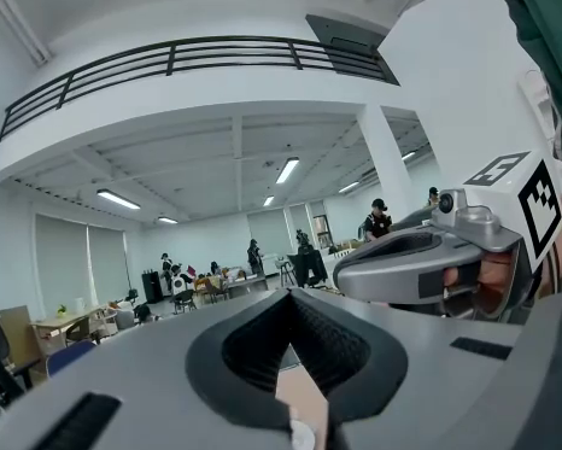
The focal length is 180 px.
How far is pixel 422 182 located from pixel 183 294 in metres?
6.56

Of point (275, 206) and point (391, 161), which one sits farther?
point (275, 206)

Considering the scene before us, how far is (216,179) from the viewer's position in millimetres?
3552

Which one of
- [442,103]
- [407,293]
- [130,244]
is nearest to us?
[407,293]

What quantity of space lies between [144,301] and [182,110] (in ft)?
18.66

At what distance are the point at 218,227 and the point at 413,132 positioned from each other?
539.6 cm

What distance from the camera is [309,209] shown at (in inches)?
188.84

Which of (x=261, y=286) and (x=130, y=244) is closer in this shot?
(x=261, y=286)

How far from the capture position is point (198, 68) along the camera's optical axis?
4.814 ft

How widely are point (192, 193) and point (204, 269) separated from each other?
2.23 m

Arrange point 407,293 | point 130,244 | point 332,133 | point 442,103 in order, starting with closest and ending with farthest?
point 407,293, point 442,103, point 332,133, point 130,244

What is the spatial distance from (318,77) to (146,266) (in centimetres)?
599.4

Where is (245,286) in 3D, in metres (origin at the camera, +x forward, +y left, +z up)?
(3.507, 0.693, -1.213)

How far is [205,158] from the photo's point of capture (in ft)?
8.54

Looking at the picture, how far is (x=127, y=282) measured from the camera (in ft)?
14.42

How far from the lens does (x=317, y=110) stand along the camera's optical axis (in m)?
1.69

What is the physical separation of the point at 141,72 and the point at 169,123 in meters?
0.91

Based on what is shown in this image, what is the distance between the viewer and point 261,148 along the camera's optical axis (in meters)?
2.75

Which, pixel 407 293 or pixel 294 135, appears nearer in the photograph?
pixel 407 293

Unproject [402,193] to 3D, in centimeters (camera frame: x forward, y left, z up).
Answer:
(169.1, -128.6, 30.7)

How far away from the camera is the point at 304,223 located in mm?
4971

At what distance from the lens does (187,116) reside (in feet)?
4.43

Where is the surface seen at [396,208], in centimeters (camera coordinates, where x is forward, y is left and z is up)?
(182.6, -128.9, 16.5)
